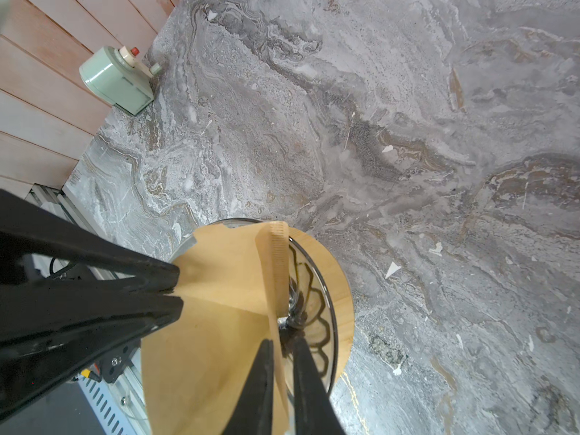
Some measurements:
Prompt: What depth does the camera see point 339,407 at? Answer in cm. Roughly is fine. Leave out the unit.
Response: 26

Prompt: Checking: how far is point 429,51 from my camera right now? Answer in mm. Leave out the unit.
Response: 299

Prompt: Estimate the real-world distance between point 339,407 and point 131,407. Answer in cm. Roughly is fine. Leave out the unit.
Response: 28

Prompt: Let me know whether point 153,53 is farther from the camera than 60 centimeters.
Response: Nope

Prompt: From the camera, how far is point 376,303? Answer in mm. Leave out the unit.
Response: 269

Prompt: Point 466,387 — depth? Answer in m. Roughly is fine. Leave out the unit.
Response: 0.23

